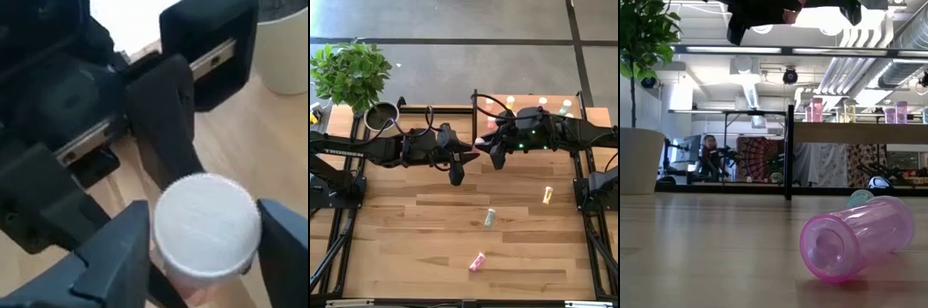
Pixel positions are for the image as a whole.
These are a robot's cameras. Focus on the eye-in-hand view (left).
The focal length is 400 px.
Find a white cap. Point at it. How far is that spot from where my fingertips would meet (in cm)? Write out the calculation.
Where the fingertips would meet: at (209, 215), depth: about 10.9 cm
White cap: at (202, 221), depth: about 10.2 cm
Forward = object depth - fingertip depth = 10.2 - 10.9 = -0.7 cm
Right of the fingertips: about -0.2 cm
Down from the fingertips: about 0.0 cm
Distance = sqrt(forward^2 + right^2 + down^2) = sqrt((-0.7)^2 + (-0.2)^2 + 0.0^2) = 0.7 cm
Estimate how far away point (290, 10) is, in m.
0.51
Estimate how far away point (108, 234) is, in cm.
8.1
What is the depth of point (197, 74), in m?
0.19
